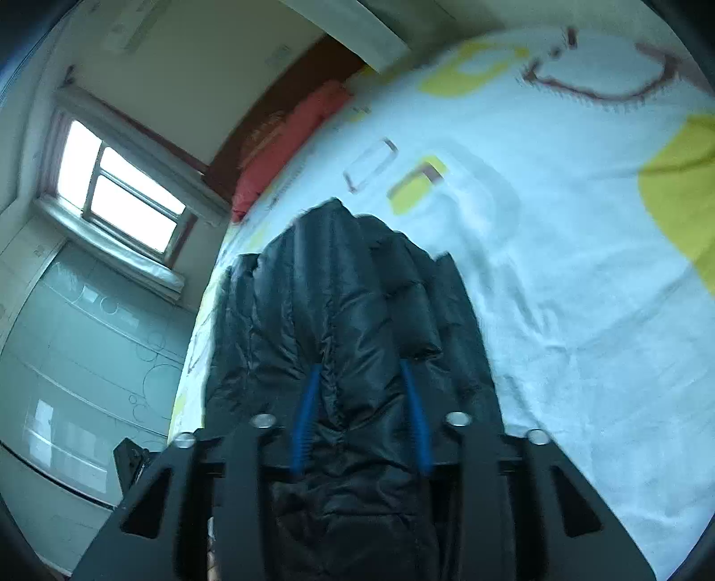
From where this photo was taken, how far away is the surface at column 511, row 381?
14.7 centimeters

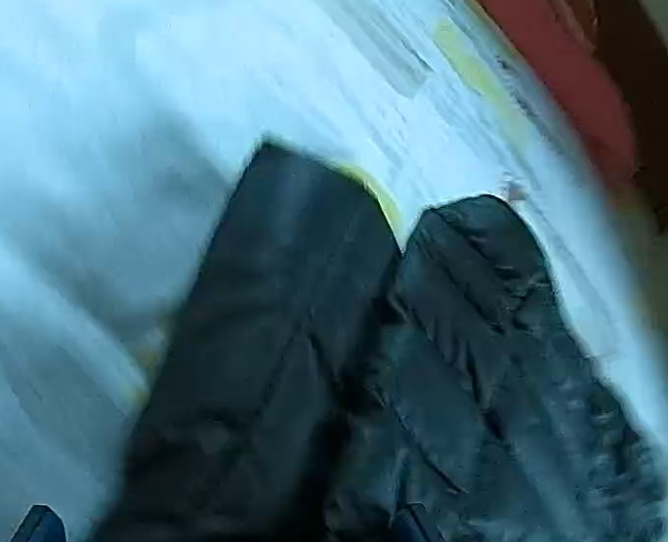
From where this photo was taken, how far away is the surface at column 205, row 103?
21.4 centimeters

